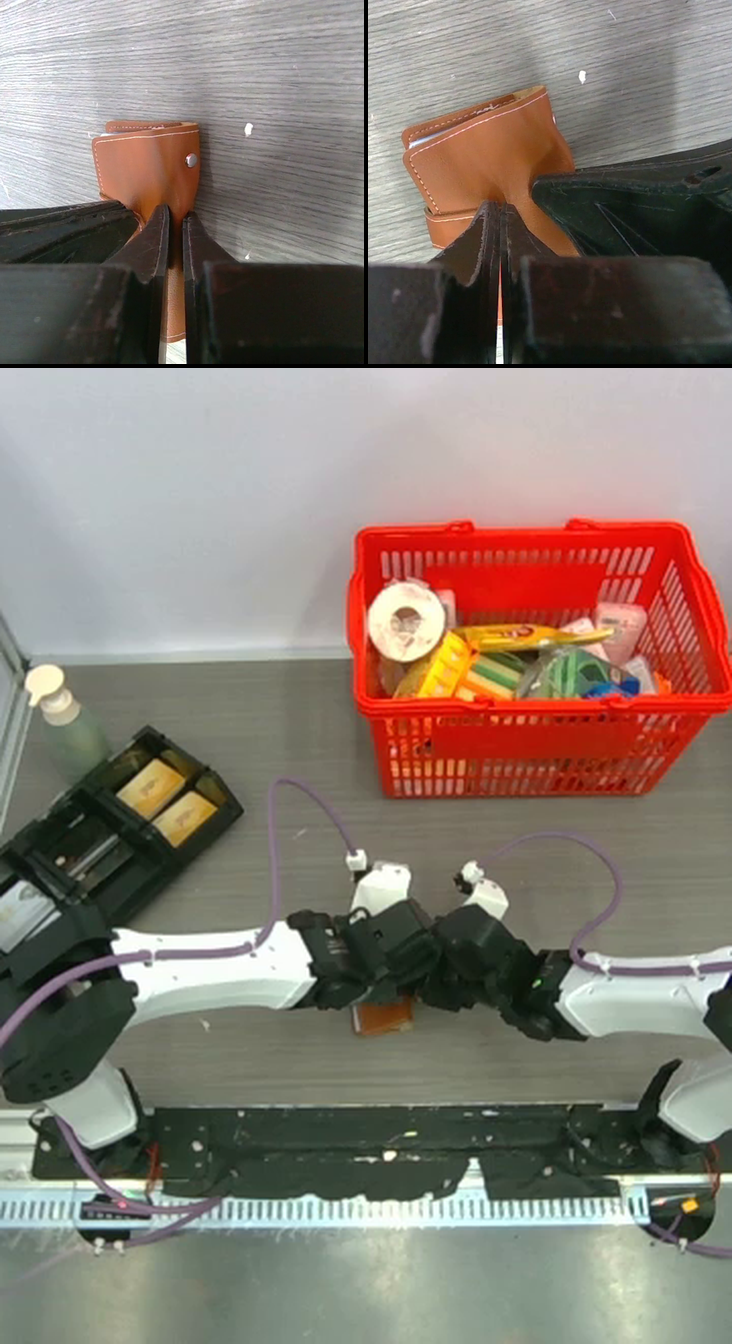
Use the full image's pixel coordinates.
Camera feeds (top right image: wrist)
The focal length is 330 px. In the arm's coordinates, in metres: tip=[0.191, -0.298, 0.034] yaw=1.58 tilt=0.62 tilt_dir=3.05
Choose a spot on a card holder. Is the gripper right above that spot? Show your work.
Card holder: at (488, 150)
Spot straight below the gripper: (495, 196)
Offset right in the image ≈ -0.004 m
Offset up in the image ≈ 0.029 m
Image right, in the arm's axes = (cos(yaw), sin(yaw)) = (cos(1.58), sin(1.58)) = (-0.009, 1.000)
Image up, in the arm's axes = (-sin(yaw), cos(yaw)) = (-1.000, -0.009)
Move = offset right * image right + offset up * image up = -0.004 * (-0.009, 1.000) + 0.029 * (-1.000, -0.009) = (-0.029, -0.004) m
Target = tip + move = (0.191, -0.298) + (-0.029, -0.004) = (0.162, -0.302) m
Length of the move = sqrt((-0.029)^2 + (-0.004)^2) = 0.029 m
Lined up (within 0.02 m)? 0.029 >= 0.02, so no
